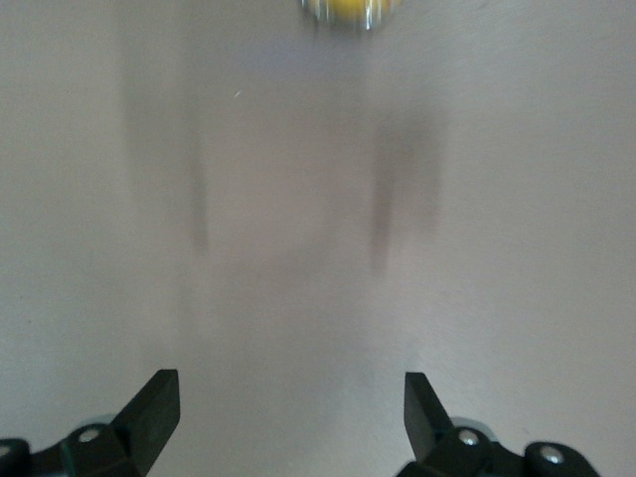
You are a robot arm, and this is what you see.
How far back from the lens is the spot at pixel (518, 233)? 185 mm, roughly.
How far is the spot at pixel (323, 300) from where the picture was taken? That's 204 mm.
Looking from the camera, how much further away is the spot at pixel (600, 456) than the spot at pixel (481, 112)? Depth difference is 37 mm.
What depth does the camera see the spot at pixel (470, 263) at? 191 mm or so.
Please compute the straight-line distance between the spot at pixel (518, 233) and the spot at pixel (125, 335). Just about 221 mm.
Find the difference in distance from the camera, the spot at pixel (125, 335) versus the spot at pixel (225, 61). 44 mm, approximately.
